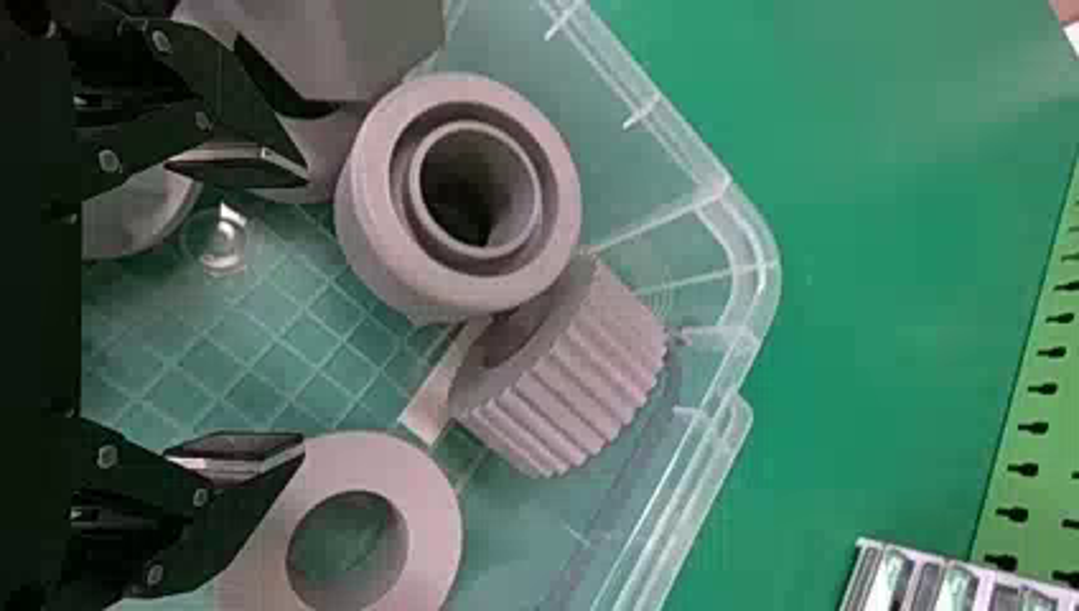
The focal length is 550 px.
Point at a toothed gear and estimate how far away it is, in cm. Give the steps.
Location: (548, 400)
Endpoints: (490, 445), (636, 299)
Apparent size = sqrt((636 - 490)^2 + (445 - 299)^2) = 206 px
True size: about 9.6 cm
Depth = focal length * true size / apparent size = 550 * 9.6 / 206 = 25.6 cm
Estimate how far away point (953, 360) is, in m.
0.558
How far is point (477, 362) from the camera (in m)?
0.288
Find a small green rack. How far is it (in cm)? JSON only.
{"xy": [1029, 528], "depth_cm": 50.6}
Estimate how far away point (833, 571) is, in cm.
44.1
